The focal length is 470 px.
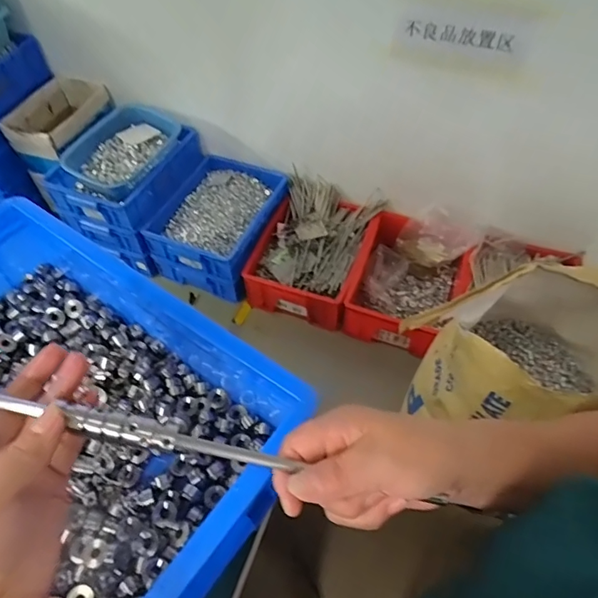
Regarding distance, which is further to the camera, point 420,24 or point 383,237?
point 383,237

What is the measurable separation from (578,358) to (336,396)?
72.7cm

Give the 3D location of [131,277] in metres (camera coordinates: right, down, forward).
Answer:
(-0.156, -0.020, 0.442)

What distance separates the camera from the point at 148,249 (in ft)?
4.96

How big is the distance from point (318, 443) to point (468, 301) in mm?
513

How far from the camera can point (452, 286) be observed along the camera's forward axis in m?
1.54

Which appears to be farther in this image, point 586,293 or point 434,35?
point 434,35

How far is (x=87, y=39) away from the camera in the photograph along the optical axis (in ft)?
5.32

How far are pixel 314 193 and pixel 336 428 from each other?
4.715 feet

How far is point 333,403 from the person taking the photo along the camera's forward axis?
60.04 inches

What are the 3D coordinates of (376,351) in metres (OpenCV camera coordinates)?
(0.234, 0.160, 1.438)

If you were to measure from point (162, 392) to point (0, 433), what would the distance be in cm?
17.4

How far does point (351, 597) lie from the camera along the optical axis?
571mm

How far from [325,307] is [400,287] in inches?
12.23

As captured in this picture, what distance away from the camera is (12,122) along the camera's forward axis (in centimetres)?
154.0

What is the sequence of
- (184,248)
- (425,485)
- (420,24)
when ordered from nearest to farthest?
(425,485), (420,24), (184,248)

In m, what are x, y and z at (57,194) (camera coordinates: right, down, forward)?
(-0.752, -0.326, 1.473)

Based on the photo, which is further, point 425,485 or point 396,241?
point 396,241

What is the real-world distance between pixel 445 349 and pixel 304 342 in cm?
57.5

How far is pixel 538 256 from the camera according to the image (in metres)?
1.36

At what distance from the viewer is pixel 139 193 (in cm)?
147.8

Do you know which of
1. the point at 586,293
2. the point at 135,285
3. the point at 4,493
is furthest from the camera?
the point at 586,293

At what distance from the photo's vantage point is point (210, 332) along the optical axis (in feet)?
1.33
